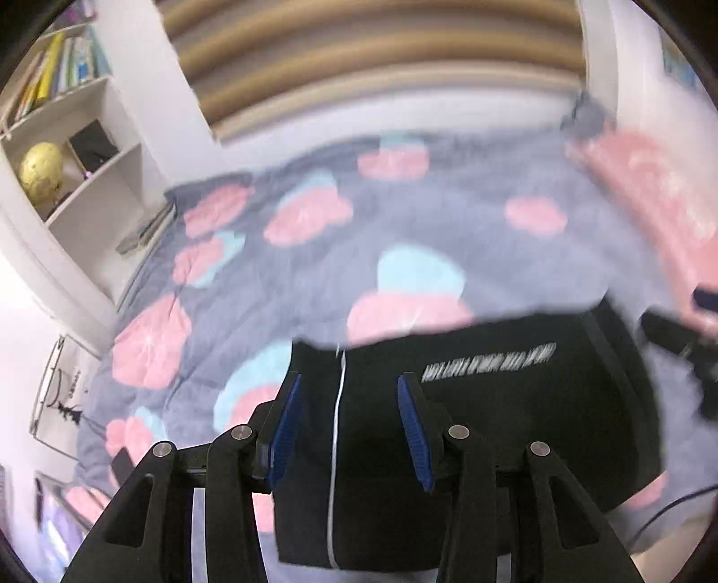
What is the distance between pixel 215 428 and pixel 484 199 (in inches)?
30.17

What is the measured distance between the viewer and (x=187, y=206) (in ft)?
3.040

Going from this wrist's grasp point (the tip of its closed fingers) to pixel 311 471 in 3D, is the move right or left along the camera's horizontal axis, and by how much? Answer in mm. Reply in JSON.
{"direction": "left", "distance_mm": 51}

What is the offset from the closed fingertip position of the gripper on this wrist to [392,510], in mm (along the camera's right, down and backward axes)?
(41, 182, -106)

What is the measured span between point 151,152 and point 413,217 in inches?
41.94

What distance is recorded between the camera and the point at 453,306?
459 millimetres

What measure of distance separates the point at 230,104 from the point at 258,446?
3.341 ft

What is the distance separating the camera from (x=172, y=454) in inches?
2.43

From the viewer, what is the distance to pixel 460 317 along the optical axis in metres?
0.443

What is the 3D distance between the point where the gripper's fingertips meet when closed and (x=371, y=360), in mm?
236

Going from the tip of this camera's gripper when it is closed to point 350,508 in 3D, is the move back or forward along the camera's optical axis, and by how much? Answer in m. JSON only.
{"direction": "forward", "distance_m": 0.115}

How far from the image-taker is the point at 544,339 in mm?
311

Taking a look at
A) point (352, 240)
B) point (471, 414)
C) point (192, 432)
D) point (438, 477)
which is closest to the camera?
point (438, 477)

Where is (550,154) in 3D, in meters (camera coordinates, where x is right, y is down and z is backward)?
(0.630, -0.490, -0.630)

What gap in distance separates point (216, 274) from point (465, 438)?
2.387ft

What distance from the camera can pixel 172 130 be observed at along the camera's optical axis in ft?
2.378

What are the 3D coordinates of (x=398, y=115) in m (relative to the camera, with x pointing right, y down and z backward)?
(0.146, -0.639, -0.766)

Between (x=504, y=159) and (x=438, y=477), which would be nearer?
(x=438, y=477)

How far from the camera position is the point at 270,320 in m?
0.530

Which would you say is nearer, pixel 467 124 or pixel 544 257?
pixel 544 257

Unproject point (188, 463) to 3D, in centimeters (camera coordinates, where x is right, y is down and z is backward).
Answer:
(-5.1, 4.8, -6.4)

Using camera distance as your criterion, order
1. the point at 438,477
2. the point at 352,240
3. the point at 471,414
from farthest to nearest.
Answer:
the point at 352,240, the point at 471,414, the point at 438,477

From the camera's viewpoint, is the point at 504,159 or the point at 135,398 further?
the point at 504,159

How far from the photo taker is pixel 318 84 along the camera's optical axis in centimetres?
66.1

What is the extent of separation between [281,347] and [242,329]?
11.3cm

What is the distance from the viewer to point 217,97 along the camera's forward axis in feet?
2.132

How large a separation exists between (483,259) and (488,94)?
2.231 feet
